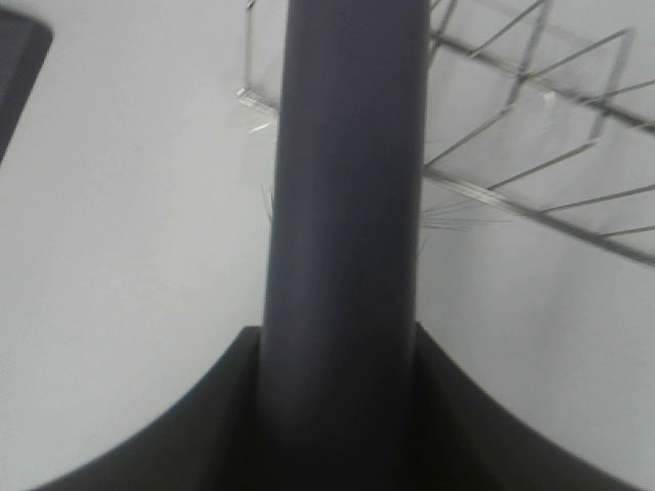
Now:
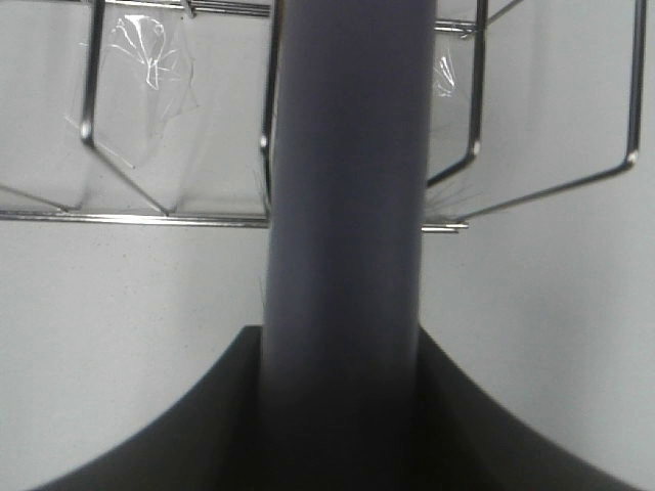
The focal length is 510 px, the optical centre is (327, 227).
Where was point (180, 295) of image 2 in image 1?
[528, 274]
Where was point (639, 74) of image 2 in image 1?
out of view
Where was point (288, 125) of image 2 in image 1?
moved
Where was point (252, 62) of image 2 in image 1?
[613, 150]
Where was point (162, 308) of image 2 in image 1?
[515, 278]
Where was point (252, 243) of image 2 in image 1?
[578, 259]
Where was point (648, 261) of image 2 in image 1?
out of view
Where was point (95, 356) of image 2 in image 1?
[470, 293]
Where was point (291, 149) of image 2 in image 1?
moved
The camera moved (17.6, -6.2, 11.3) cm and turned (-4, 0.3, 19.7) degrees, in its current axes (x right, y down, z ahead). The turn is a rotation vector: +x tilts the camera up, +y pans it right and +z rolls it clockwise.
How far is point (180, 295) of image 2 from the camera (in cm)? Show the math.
Same point in image 1: (528, 274)
Lens distortion: small
Without the rotation = (528, 274) rotated by (4, -0.3, -19.7) degrees = (523, 169)
Parallax in x = 523 - 180 = 343 px
Pixels from centre = 523 - 327 = 196 px
Depth = (focal length * move right - pixels from centre * move ahead) / parallax = (510 * 17.6 - 196 * 11.3) / 343 = (8976 - 2214.8) / 343 = 6761.2 / 343 = 19.7 cm
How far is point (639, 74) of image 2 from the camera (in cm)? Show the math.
Same point in image 1: out of view, so can't triangulate
Estimated depth ~ 22.5 cm
